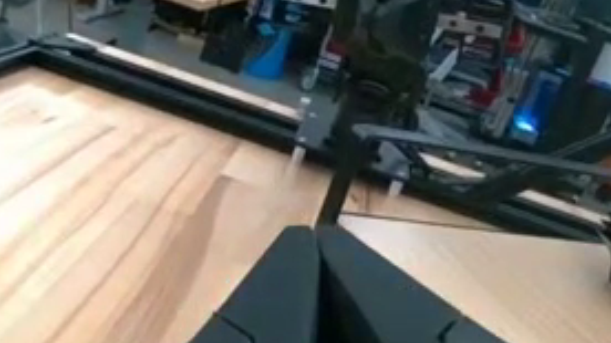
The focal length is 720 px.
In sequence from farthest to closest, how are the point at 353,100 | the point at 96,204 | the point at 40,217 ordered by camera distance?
the point at 353,100
the point at 96,204
the point at 40,217

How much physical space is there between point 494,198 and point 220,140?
30.1 cm

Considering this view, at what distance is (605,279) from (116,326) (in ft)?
0.834

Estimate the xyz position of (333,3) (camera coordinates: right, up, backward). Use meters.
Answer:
(0.021, 0.134, -0.568)

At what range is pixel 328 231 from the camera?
0.102 meters

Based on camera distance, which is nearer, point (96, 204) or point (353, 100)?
point (96, 204)

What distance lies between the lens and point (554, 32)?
12.163 ft

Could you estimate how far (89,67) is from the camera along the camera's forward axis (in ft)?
2.608

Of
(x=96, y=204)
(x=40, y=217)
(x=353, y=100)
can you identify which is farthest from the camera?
(x=353, y=100)

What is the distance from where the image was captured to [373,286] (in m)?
0.083

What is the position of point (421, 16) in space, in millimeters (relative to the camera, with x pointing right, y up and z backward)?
(85, 114, -531)

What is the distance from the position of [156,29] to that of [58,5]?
49.8 centimetres

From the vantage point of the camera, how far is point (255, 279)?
0.084m

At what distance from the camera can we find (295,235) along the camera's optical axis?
3.98 inches

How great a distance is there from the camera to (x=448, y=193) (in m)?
0.785

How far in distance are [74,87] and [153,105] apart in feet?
0.290

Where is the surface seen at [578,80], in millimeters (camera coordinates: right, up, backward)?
(1370, 461, -3696)

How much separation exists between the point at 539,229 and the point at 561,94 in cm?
320.8

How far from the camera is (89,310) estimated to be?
406 mm

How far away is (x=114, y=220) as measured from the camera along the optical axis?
20.36 inches

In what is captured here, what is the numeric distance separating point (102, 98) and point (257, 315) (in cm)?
72.5

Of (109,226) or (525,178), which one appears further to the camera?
(525,178)
